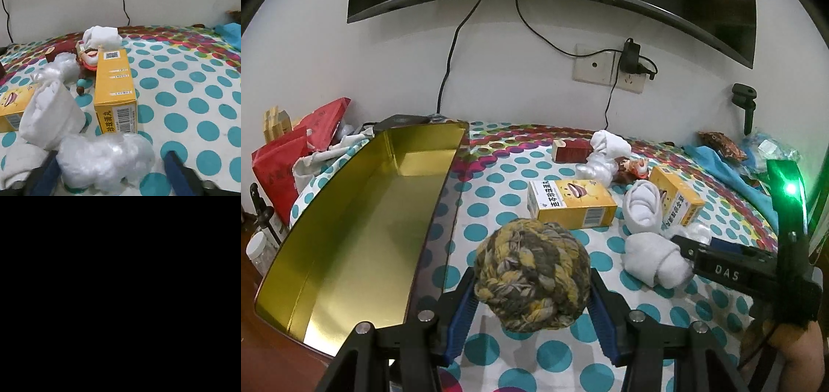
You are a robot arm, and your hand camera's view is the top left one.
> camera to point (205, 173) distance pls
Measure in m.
About 0.105 m.
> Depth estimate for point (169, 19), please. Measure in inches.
Point (169, 19) sits about 14.6 in away.
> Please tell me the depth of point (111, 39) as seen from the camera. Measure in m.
Looks like 0.253 m.
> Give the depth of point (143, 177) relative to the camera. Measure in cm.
That's 10.9 cm.
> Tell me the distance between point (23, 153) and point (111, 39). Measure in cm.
Around 21.6 cm.
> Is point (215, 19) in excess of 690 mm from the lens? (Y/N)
N
